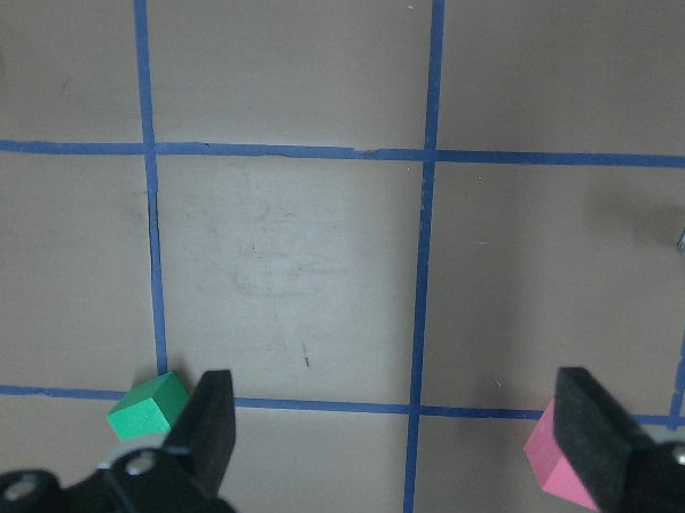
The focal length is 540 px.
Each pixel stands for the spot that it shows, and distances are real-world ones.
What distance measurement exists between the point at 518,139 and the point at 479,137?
3.2cm

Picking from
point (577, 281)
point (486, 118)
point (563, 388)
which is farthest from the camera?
point (577, 281)

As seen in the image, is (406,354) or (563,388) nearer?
(563,388)

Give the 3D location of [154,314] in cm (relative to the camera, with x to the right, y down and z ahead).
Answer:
(-17.2, 5.3, 49.4)

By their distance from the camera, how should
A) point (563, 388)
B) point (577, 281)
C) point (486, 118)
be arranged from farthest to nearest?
1. point (577, 281)
2. point (486, 118)
3. point (563, 388)

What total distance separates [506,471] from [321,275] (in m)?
0.260

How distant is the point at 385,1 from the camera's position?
416 millimetres

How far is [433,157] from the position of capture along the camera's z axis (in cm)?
44.3

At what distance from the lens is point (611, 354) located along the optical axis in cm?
47.5

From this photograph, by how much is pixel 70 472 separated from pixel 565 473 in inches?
18.39

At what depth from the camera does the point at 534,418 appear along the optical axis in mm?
495

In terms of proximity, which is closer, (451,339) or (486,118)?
(486,118)

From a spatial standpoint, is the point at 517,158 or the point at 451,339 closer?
the point at 517,158

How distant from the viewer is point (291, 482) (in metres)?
0.527

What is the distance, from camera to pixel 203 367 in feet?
1.652

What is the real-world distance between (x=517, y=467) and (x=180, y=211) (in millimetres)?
392

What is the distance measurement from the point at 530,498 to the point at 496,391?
4.71 inches

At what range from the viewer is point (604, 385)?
1.583 feet

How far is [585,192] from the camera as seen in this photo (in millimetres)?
442

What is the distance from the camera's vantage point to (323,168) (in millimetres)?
451

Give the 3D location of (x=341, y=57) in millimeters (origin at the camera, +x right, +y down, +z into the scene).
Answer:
(0, -160, 429)

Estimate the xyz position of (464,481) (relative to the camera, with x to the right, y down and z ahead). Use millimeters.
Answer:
(117, 216, 515)

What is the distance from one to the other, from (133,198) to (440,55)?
0.285 meters
